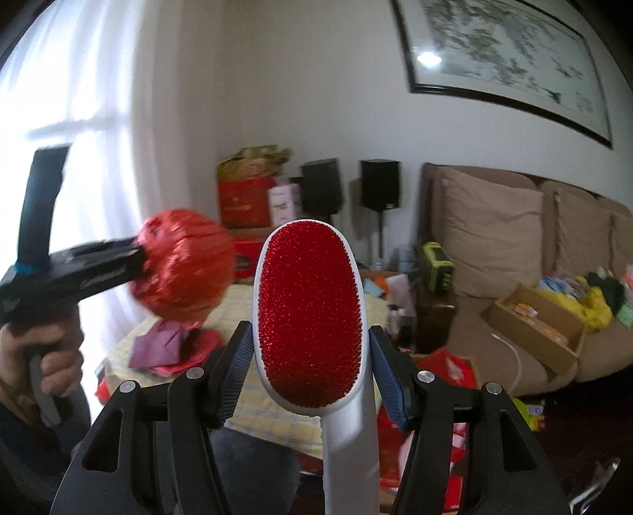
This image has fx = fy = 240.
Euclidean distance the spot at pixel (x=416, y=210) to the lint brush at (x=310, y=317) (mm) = 1254
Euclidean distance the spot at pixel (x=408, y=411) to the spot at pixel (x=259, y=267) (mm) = 99
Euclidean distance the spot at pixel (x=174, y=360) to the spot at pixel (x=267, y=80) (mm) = 1372
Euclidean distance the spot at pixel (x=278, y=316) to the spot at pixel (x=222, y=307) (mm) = 561
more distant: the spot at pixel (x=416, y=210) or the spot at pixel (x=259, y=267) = spot at pixel (x=416, y=210)
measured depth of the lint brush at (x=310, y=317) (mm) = 112
